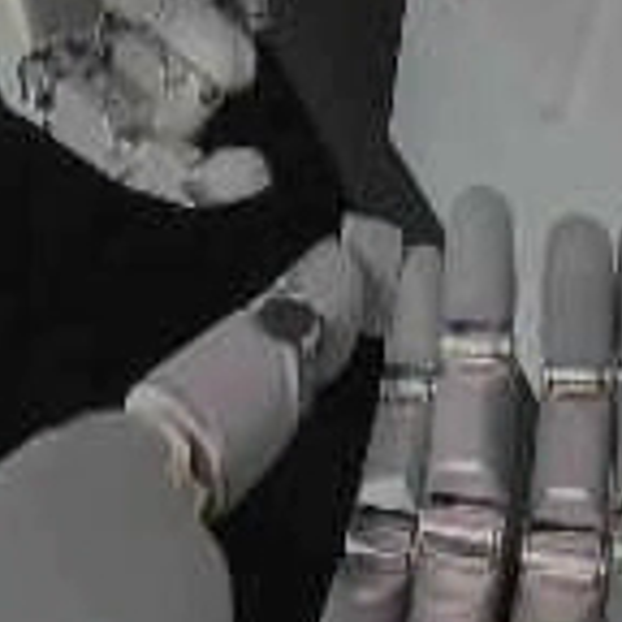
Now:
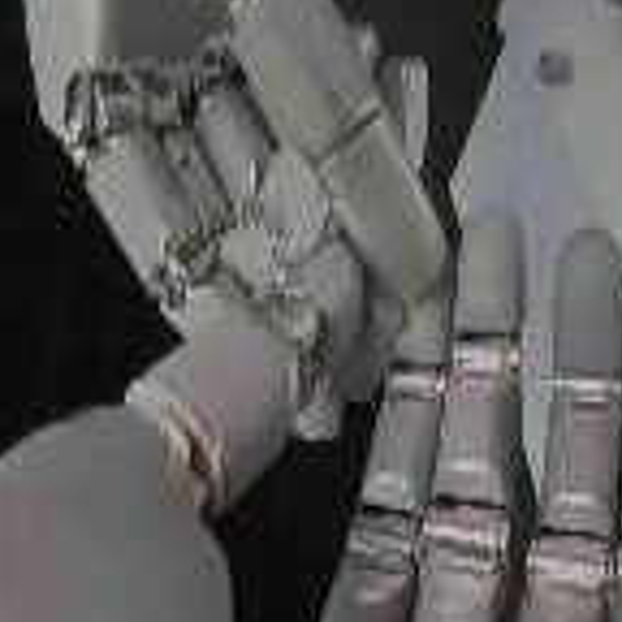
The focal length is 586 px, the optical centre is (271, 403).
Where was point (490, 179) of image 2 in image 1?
[425, 107]
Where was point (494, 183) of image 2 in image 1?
[430, 109]
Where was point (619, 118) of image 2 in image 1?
out of view
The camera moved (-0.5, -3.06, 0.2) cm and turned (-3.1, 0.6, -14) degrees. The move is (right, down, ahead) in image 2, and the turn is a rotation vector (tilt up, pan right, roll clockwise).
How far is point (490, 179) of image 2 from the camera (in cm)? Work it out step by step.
In image 1: (425, 107)
Lens distortion: too large to triangulate
Depth ≈ 34.1 cm
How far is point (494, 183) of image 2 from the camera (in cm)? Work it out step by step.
In image 1: (430, 109)
Lens distortion: too large to triangulate
Depth ≈ 33.6 cm
